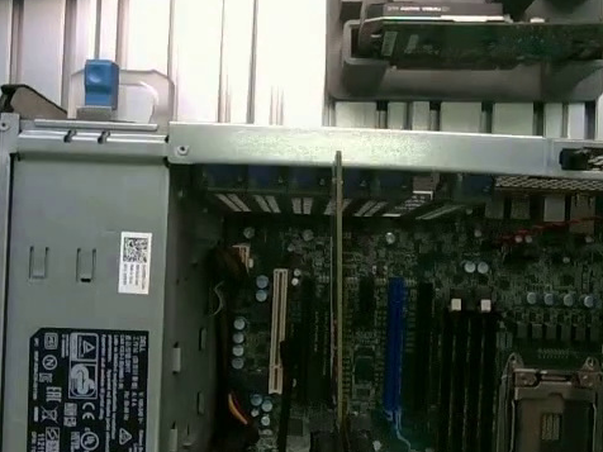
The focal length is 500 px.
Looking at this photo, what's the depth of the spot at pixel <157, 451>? 20.4 centimeters
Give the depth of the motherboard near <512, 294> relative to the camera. 35.0 centimeters
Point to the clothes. This photo doesn't show any clothes.
